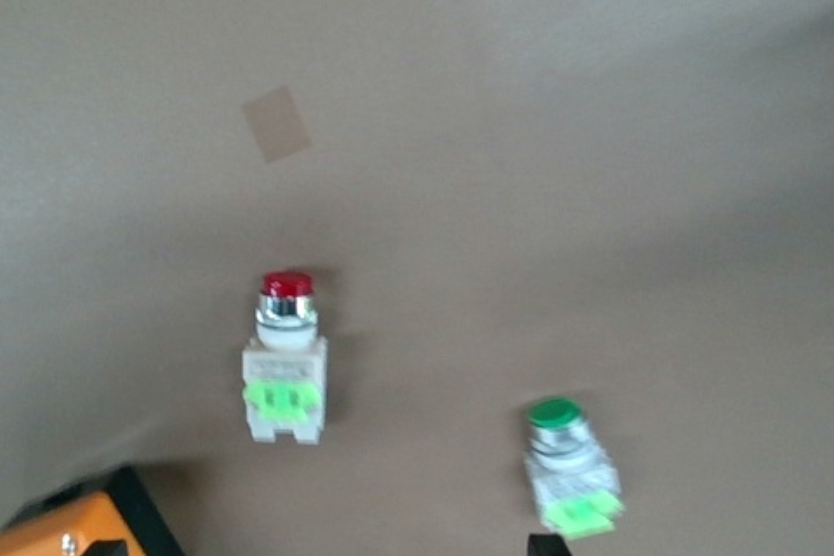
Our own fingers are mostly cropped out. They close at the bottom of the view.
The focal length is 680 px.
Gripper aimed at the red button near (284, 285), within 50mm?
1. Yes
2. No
2.
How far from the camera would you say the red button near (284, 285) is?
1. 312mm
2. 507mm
1.
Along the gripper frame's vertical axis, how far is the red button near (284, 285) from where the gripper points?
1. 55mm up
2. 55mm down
1.
